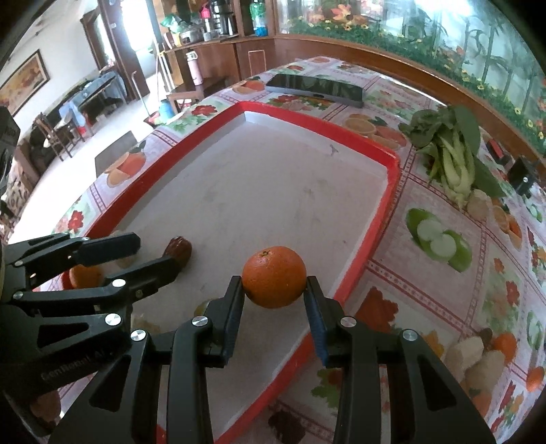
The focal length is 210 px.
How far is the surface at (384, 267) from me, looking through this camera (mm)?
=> ~143 millimeters
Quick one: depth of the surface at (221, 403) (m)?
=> ~0.101 meters
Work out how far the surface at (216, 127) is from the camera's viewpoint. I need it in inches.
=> ~8.8 inches
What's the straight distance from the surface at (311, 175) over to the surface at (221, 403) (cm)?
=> ~20.2 centimeters
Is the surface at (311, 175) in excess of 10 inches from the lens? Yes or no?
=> No
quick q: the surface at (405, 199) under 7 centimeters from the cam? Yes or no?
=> No
